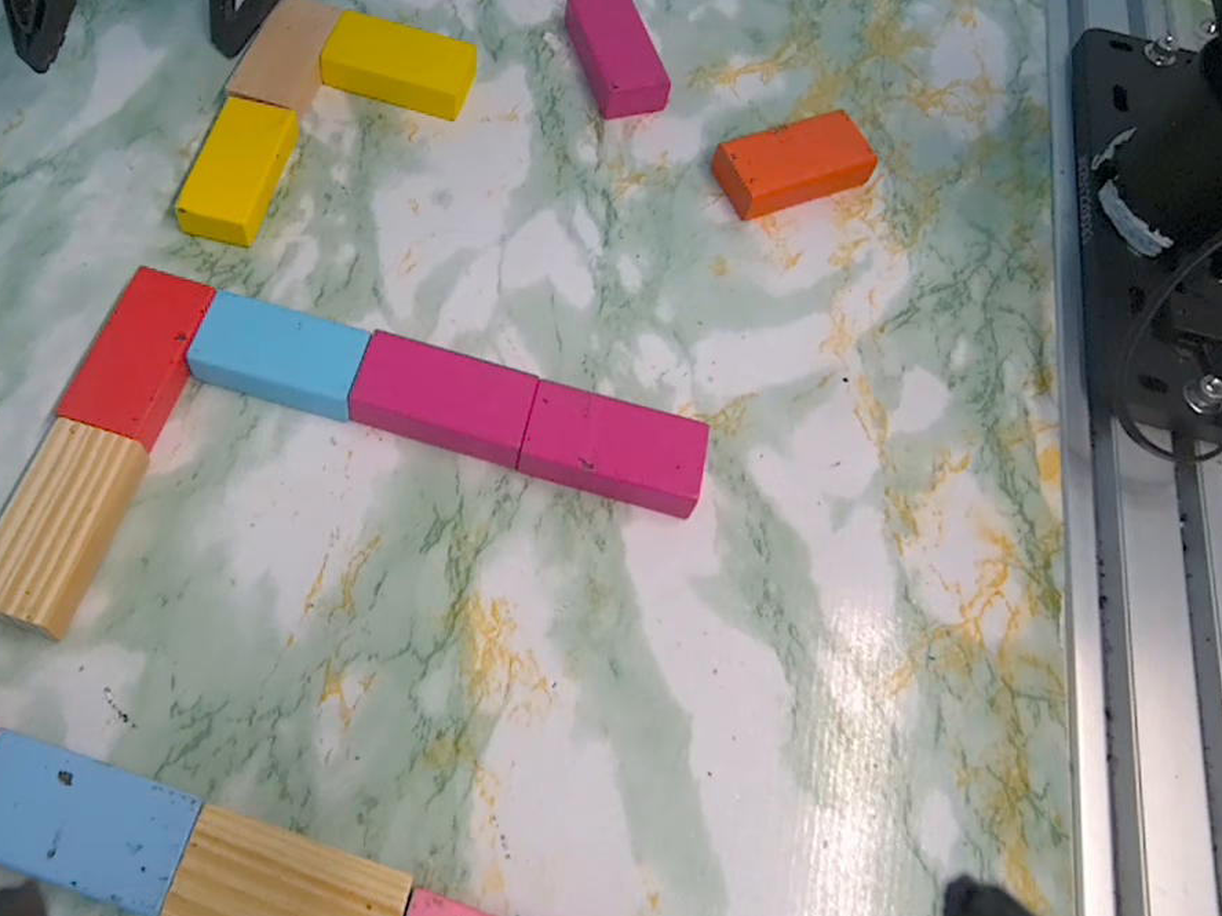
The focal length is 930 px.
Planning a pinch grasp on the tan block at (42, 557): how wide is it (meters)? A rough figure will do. Just about 0.03 m.
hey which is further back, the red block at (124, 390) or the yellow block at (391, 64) The yellow block is more distant.
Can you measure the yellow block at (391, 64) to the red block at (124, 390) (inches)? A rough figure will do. 7 in
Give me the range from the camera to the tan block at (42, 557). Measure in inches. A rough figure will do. 11 in or so.
